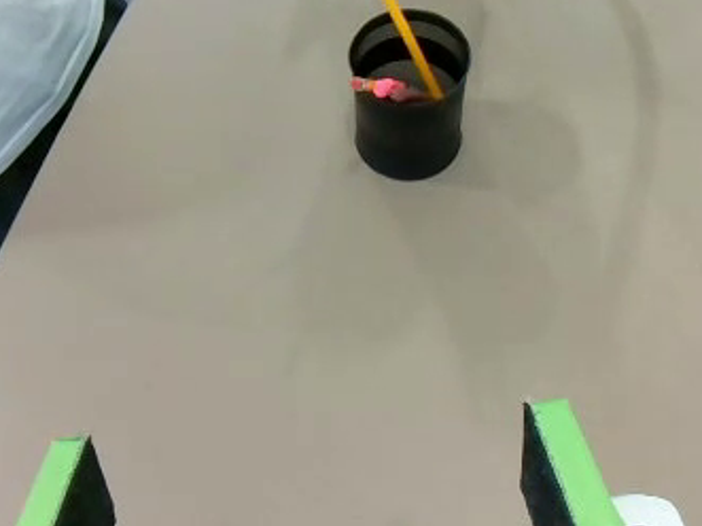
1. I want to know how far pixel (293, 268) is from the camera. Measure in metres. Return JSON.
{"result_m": 0.555}
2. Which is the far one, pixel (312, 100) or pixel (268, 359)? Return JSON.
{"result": "pixel (312, 100)"}
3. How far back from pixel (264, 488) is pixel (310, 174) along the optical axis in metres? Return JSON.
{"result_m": 0.092}
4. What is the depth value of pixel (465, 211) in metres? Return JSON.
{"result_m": 0.565}
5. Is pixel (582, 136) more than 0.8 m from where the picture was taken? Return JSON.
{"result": false}
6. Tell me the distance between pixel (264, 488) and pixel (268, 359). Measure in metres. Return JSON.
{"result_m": 0.090}
